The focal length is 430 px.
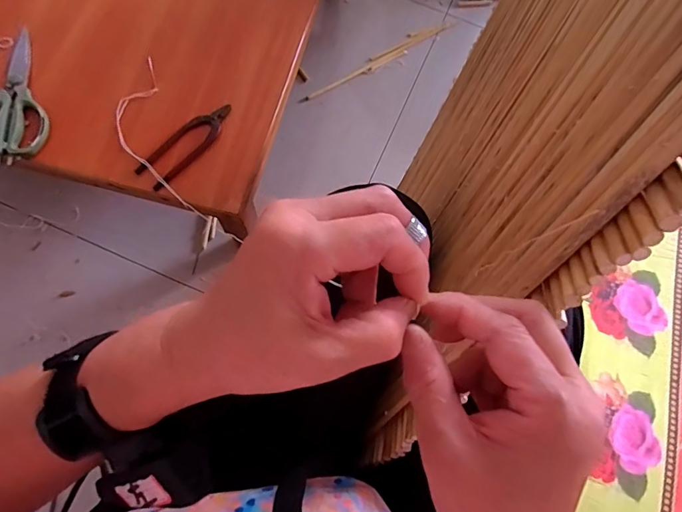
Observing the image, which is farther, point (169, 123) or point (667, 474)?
point (667, 474)

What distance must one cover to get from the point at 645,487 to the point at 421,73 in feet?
2.808

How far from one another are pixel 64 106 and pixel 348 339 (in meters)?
0.629

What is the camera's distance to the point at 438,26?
3.190 ft

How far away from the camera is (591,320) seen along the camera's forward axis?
74.0 cm

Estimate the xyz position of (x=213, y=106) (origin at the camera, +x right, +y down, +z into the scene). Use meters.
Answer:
(-0.183, -0.215, 0.616)

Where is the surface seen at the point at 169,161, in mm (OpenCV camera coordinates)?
(-230, -126, 573)

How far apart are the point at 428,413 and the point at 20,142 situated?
64.5cm

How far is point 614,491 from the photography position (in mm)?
658

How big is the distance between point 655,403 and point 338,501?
0.648 metres

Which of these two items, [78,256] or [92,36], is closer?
[92,36]

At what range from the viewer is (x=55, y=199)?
0.810 meters

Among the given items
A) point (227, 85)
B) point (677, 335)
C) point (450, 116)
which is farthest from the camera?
point (677, 335)

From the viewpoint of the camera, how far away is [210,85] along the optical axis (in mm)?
625

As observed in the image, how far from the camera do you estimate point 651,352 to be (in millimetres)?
747

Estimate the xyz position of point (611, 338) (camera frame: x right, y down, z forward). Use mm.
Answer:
(467, 142, 741)

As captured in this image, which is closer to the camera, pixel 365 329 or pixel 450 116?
pixel 365 329

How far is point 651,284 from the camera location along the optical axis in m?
0.796

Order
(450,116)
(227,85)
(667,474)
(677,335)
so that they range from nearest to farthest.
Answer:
(450,116) → (227,85) → (667,474) → (677,335)

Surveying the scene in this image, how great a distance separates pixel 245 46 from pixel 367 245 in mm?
596

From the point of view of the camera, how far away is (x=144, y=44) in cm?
63.0

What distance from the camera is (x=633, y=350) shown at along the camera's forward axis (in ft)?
2.427

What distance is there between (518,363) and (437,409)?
0.038m
